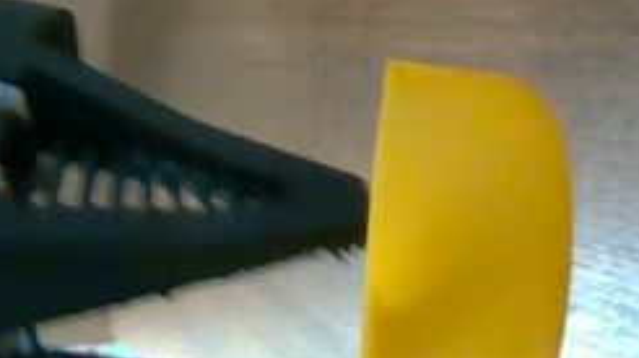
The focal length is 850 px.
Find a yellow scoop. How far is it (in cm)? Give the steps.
Location: (474, 190)
Edge pixels: (368, 276), (567, 286)
Apparent span = √((567 - 368)² + (286 - 276)²) = 199 px
Real span ≈ 2.4 cm
Depth = focal length × real span / apparent span = 850 × 2.4 / 199 = 10.3 cm
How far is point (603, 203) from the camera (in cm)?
25.7
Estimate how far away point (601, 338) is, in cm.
25.9
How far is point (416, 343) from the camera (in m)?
0.097
